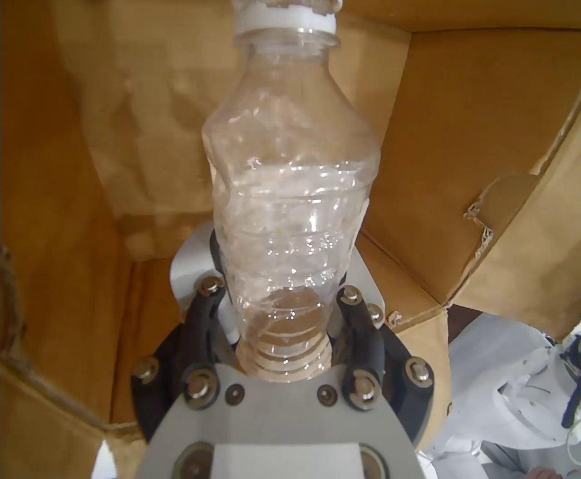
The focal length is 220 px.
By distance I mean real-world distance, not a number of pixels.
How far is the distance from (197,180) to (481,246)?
0.26m

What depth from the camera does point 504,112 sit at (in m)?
0.14

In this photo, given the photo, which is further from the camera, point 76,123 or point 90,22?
point 76,123

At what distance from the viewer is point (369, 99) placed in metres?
0.22

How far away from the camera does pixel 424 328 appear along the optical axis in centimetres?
20.4

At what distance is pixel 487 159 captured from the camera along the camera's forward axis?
0.16 meters

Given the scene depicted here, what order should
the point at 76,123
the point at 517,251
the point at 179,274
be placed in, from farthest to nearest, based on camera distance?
the point at 517,251 → the point at 76,123 → the point at 179,274

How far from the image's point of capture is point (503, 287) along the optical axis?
19.2 centimetres

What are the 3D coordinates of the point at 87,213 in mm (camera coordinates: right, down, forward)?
(-135, -20, 143)

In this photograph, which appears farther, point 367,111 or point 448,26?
point 367,111

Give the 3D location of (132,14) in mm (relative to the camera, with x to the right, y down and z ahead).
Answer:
(-96, -145, 122)

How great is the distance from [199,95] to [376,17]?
0.16 meters

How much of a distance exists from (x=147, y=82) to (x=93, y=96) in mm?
38

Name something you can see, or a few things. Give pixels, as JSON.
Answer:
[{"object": "clear bottle", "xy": [290, 181]}]

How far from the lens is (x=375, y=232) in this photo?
28.8cm

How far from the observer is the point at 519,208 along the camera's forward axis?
0.15 m

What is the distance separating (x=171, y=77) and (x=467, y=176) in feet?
0.82

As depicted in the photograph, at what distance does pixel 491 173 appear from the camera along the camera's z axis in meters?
0.16
